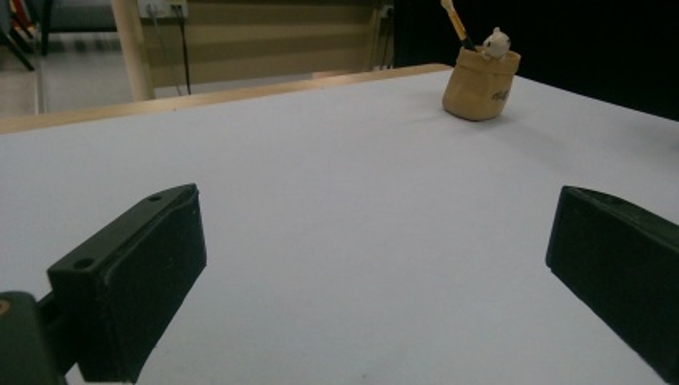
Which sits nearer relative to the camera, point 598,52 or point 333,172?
point 333,172

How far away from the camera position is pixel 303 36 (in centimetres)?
172.0

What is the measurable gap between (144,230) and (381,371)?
0.130 meters

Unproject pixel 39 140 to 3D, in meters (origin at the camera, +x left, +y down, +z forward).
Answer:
(0.263, -0.046, 0.302)

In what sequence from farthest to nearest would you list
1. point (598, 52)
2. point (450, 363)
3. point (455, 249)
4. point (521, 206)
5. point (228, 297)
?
point (598, 52)
point (521, 206)
point (455, 249)
point (228, 297)
point (450, 363)

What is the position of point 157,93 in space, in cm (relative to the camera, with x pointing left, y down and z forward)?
(76.5, -41.6, 145.6)

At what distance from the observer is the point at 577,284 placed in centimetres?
8.7

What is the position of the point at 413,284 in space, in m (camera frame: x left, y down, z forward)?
(-0.044, 0.054, 0.204)

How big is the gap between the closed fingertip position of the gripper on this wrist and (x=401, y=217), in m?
0.148

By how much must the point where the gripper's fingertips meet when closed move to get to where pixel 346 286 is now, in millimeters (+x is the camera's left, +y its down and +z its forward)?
(5, 46, 85)

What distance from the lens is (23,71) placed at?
244.7cm

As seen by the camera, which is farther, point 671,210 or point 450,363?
point 671,210

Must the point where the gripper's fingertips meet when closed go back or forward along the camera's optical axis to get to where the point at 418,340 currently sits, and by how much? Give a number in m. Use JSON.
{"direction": "forward", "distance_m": 0.060}

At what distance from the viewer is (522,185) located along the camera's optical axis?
31.4 cm

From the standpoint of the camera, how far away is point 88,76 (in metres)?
2.474

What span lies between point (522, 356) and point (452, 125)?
29.8 centimetres

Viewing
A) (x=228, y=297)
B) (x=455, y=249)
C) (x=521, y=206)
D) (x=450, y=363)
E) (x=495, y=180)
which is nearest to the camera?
(x=450, y=363)

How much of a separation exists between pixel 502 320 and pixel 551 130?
0.337 meters

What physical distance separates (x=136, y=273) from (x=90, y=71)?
126.71 inches

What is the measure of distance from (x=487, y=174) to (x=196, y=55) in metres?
1.472

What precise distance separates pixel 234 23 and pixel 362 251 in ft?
5.113

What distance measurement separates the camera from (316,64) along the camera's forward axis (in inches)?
72.85

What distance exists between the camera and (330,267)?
0.690ft

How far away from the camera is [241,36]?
1.542 metres

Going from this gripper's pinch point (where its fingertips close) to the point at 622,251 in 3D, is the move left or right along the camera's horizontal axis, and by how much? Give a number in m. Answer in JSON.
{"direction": "right", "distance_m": 0.052}

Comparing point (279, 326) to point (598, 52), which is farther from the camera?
point (598, 52)

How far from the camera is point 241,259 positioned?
20.9 centimetres
